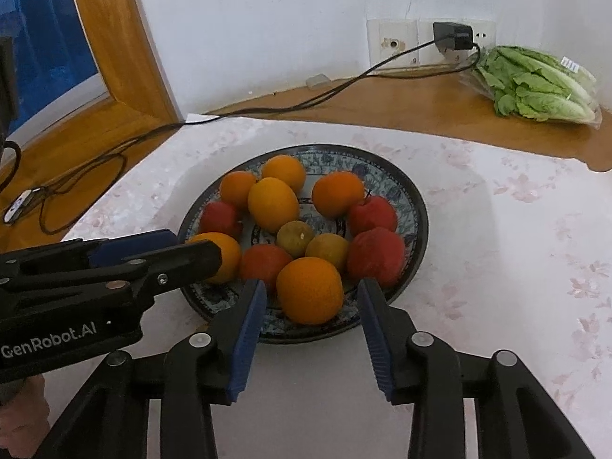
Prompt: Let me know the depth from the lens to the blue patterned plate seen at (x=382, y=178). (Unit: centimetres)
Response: 21.8 cm, roughly.

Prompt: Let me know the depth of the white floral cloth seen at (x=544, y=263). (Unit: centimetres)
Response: 14.8 cm, roughly.

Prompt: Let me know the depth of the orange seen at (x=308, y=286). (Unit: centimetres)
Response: 13.5 cm, roughly.

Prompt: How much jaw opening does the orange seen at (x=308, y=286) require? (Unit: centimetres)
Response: The orange seen at (x=308, y=286): about 3.3 cm.

